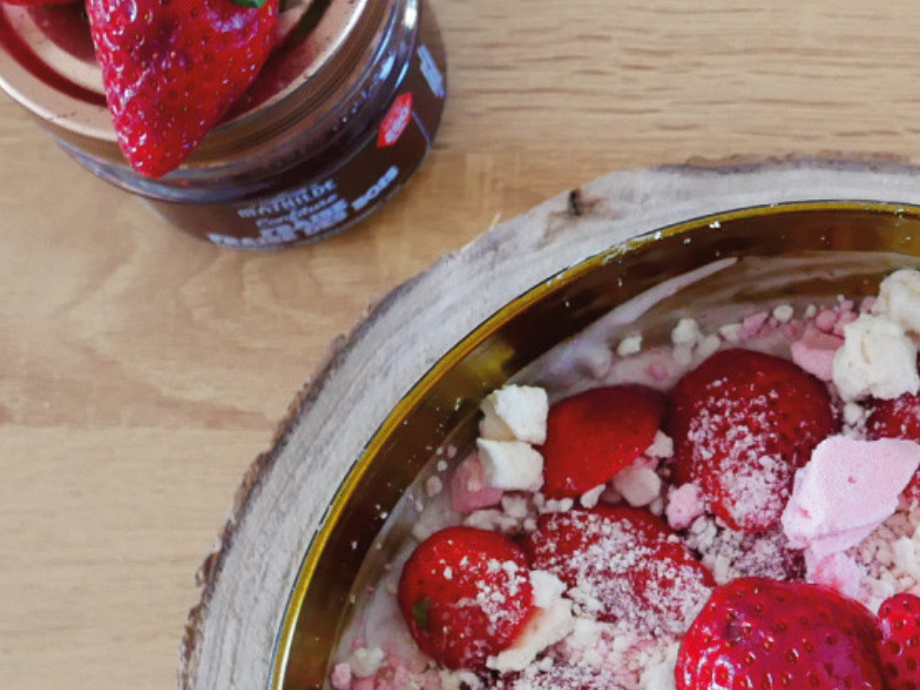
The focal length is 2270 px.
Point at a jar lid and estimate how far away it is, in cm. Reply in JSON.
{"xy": [294, 60], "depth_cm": 38.7}
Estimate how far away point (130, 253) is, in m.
0.45
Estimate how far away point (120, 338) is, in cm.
44.8
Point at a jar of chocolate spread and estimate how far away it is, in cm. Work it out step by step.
Location: (298, 100)
Edge pixels: (40, 118), (437, 57)
Size in the image = sqrt((437 - 40)^2 + (118 - 57)^2) = 402 px
True size ≈ 7.0 cm
Depth = focal length * true size / size in the image = 2270 * 7.0 / 402 = 39.5 cm
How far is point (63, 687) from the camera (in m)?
0.44
